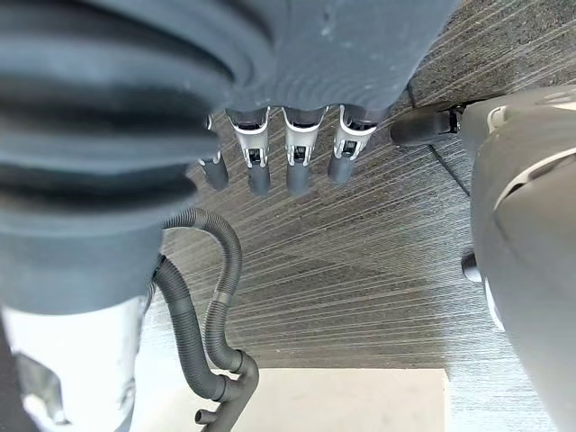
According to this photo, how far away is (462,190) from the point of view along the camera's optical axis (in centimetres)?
59.2

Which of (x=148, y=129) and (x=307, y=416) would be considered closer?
(x=148, y=129)

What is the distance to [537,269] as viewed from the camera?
0.427 feet

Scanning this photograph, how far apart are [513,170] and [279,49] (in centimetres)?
17.8

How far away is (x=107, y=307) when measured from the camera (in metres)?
0.063

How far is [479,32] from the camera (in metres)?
0.470

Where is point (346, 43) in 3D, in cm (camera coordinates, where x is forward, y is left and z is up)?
(6.9, -1.7, 4.6)

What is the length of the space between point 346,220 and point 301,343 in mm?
526

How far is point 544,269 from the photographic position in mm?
126

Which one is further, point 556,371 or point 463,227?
point 463,227

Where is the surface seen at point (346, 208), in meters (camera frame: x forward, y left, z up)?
(0.729, -0.185, 0.062)

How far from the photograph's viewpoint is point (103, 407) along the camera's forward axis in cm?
7.0

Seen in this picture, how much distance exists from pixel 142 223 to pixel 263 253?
874 mm

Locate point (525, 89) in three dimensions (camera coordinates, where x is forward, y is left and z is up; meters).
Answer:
(0.475, -0.425, 0.242)

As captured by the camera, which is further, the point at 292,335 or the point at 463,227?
the point at 292,335

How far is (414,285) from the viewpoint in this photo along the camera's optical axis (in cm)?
74.3

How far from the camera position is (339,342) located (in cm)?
94.3

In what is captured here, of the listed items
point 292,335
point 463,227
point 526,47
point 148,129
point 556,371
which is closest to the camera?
point 148,129

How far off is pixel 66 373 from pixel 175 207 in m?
0.045

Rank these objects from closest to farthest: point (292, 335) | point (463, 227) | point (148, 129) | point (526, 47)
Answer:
point (148, 129), point (526, 47), point (463, 227), point (292, 335)

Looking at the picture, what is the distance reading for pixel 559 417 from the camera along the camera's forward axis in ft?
0.392

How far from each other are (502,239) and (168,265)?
0.439 m

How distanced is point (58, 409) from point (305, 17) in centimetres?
10.3
